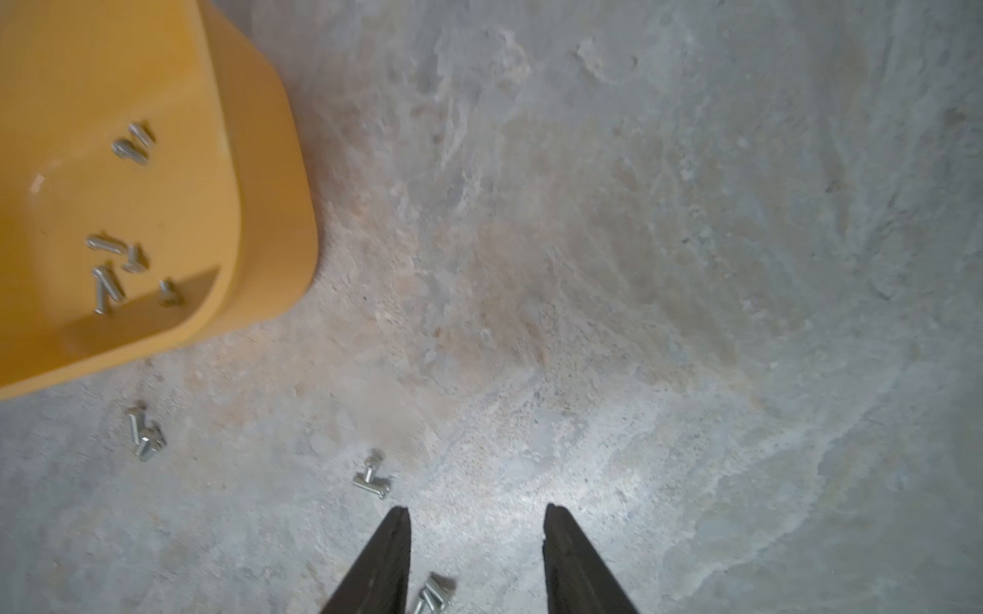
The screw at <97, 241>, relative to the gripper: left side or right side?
left
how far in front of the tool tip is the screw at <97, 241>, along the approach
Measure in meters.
0.168
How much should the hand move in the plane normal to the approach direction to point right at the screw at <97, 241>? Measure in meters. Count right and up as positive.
-0.258, 0.031
